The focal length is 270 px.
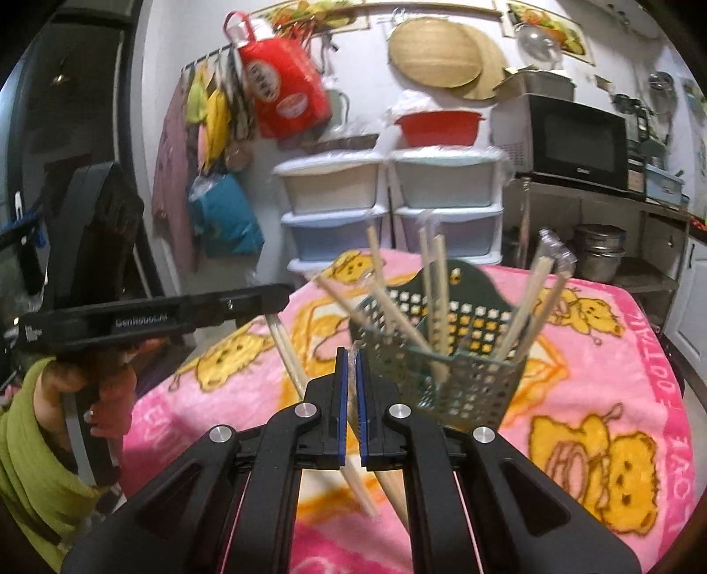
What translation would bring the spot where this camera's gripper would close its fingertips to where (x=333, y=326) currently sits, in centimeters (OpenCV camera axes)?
(-3.0, 2.7, 33.7)

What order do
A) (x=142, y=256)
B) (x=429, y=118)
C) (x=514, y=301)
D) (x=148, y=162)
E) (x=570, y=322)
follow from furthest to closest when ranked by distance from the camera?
(x=142, y=256) > (x=148, y=162) > (x=429, y=118) > (x=514, y=301) > (x=570, y=322)

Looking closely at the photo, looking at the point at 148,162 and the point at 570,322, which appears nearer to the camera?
the point at 570,322

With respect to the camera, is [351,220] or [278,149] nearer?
[351,220]

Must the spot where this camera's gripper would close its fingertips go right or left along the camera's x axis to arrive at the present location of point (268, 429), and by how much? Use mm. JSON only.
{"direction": "left", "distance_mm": 25}

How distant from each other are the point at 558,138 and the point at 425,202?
0.490 meters

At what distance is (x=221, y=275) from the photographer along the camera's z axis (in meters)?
1.245

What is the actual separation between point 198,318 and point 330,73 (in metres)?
1.161

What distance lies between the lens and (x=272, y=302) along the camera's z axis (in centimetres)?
16.6

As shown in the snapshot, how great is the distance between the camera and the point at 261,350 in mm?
425

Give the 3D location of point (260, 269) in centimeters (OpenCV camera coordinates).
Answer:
(-44.4, -10.2, 127.6)

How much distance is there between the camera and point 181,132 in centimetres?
92.1

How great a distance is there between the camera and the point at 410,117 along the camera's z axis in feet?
2.194

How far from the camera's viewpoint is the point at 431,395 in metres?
0.261

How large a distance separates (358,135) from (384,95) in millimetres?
355

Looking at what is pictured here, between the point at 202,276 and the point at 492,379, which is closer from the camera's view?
the point at 492,379

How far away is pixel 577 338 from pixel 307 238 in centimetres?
79.1

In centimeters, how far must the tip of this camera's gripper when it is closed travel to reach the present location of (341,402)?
4.5

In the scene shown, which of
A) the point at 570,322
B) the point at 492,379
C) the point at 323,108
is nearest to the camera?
the point at 492,379

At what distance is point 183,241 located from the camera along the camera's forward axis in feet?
3.587

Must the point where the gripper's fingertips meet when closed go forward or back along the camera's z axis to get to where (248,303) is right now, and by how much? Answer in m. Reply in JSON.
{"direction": "forward", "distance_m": 0.023}

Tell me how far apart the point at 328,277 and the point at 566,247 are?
0.975 metres

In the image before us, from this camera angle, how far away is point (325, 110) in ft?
2.690

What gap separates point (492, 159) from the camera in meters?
0.611

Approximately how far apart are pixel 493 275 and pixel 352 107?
2.783ft

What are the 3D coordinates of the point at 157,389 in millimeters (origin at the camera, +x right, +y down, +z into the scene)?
(-318, 164, 339)

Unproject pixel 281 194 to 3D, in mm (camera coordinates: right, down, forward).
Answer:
(-230, -318, 849)
